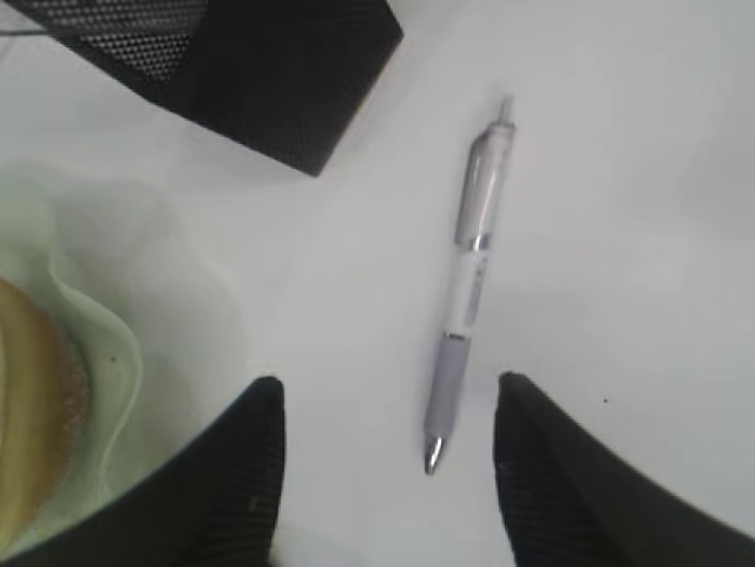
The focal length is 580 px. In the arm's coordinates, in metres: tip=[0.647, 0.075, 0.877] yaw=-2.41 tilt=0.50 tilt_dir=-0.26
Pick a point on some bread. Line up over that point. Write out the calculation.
Bread: pixel (35, 424)
Going straight down, the gripper lands at: (465, 360)
Offset right in the picture ≈ -0.163 m
Offset up in the picture ≈ -0.027 m
Picture right, in the arm's axes = (cos(yaw), sin(yaw)) = (cos(-2.41), sin(-2.41)) = (-0.744, -0.668)
Picture up, in the arm's axes = (-sin(yaw), cos(yaw)) = (0.668, -0.744)
Move = offset right × picture right + offset up × picture up = -0.163 × (-0.744, -0.668) + (-0.027) × (0.668, -0.744) = (0.103, 0.129) m
Goal = tip + move = (0.647, 0.075) + (0.103, 0.129) = (0.750, 0.204) m
Length of the move = √(0.103² + 0.129²) = 0.165 m
Lined up already (within 0.02 m)? 0.165 ≥ 0.02, so no
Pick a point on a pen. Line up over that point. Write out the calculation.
Pen: pixel (466, 284)
Going straight down, the gripper lands at: (465, 360)
Offset right in the picture ≈ 0.001 m
Offset up in the picture ≈ 0.029 m
Picture right, in the arm's axes = (cos(yaw), sin(yaw)) = (cos(-2.41), sin(-2.41)) = (-0.744, -0.668)
Picture up, in the arm's axes = (-sin(yaw), cos(yaw)) = (0.668, -0.744)
Move = offset right × picture right + offset up × picture up = 0.001 × (-0.744, -0.668) + 0.029 × (0.668, -0.744) = (0.019, -0.022) m
Goal = tip + move = (0.647, 0.075) + (0.019, -0.022) = (0.666, 0.053) m
Length of the move = √(0.019² + (-0.022)²) = 0.029 m
Lined up already (within 0.02 m)? 0.029 ≥ 0.02, so no
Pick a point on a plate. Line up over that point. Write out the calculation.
Plate: pixel (177, 320)
Going straight down, the gripper lands at: (465, 360)
Offset right in the picture ≈ -0.132 m
Offset up in the picture ≈ 0.011 m
Picture right, in the arm's axes = (cos(yaw), sin(yaw)) = (cos(-2.41), sin(-2.41)) = (-0.744, -0.668)
Picture up, in the arm's axes = (-sin(yaw), cos(yaw)) = (0.668, -0.744)
Move = offset right × picture right + offset up × picture up = -0.132 × (-0.744, -0.668) + 0.011 × (0.668, -0.744) = (0.106, 0.080) m
Goal = tip + move = (0.647, 0.075) + (0.106, 0.080) = (0.753, 0.155) m
Length of the move = √(0.106² + 0.080²) = 0.133 m
Lined up already (within 0.02 m)? 0.133 ≥ 0.02, so no
